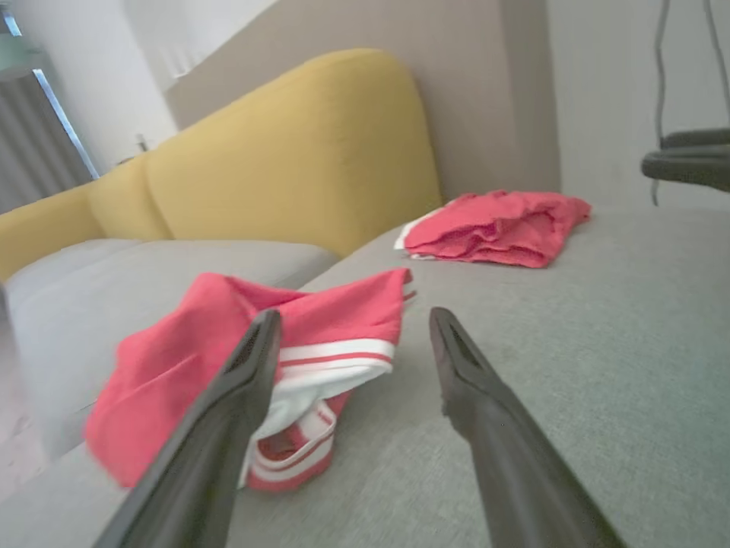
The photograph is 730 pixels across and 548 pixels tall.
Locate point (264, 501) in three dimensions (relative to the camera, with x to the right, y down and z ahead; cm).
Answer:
(-5.7, 12.9, 20.1)

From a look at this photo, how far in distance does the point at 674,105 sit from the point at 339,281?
2.884 feet

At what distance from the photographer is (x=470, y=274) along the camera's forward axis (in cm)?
38.8

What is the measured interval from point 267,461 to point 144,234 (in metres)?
1.807

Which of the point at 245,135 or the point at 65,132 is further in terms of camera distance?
the point at 65,132

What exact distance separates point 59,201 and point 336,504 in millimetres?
2834

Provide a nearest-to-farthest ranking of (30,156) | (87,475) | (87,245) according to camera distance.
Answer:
(87,475) < (87,245) < (30,156)

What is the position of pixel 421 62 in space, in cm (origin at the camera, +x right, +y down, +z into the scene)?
(12.8, -47.9, 85.7)

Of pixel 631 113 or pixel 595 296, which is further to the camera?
pixel 631 113

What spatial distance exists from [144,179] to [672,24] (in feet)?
5.573

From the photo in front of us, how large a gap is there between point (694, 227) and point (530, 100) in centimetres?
57.0

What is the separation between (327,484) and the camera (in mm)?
202

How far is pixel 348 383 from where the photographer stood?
0.221 m

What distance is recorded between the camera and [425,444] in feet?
0.698

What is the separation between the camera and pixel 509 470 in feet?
0.199

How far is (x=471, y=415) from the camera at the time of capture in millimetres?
77

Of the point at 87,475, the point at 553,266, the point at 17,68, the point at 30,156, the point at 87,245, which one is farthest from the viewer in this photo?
the point at 30,156

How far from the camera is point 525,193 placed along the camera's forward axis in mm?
457

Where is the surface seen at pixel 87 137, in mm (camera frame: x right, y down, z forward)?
(-2091, -1032, 2715)

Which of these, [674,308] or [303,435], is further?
[674,308]

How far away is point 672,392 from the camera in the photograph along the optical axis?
214mm

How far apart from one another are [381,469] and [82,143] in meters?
3.679

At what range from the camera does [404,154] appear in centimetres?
82.0
